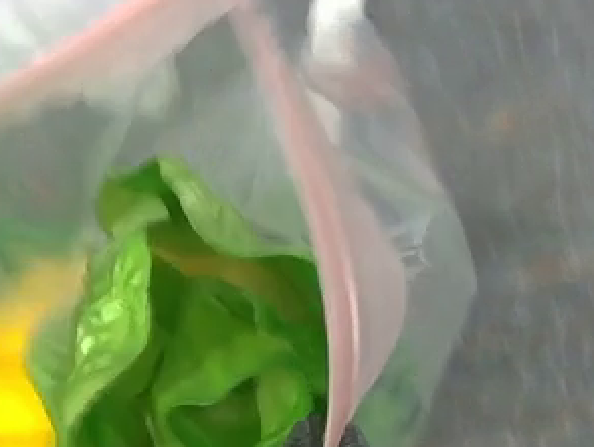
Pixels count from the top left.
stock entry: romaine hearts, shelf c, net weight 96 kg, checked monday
Prompt: Depth estimate for the lettuce at (176, 385), please. [inches] Digits only.
Response: 7

Prompt: How far away does the surface at (304, 55) sit from the point where this was shot (inches)? Digits only.
Response: 21

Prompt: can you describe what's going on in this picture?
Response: a clear plastic bag with pink strips along its opening is held open over a grey surface, and there are leafy greens that look like lettuce inside. something bright yellow shows at the left edge. the picture is a bit blurry, and there's a small dark thing at the bottom.

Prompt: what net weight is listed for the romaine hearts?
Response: the listed net weight is 96 kg.

Prompt: I'd like the distance from the camera to the surface at (578, 187). [inches] Digits only.
Response: 19

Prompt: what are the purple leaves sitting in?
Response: the leaves are actually green, and they're in a clear plastic bag.

Prompt: Would the surface at (405, 108) be more than 9 inches from the camera in this shot?
Response: yes

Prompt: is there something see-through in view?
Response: yes, there's a see-through plastic bag.

